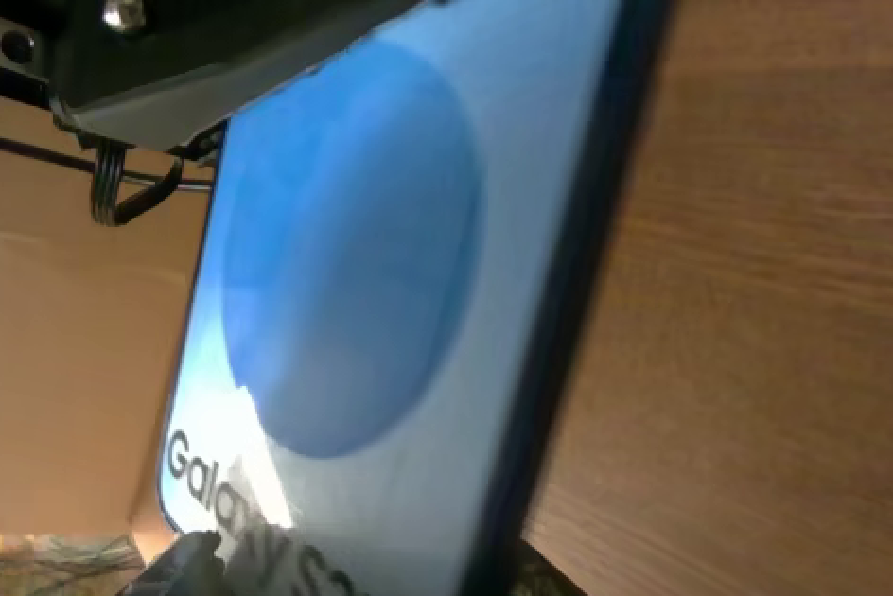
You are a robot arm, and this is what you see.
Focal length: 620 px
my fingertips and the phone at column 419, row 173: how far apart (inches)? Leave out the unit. 2.3
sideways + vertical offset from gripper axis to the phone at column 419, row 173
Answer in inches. right by 0.3, up by 2.3
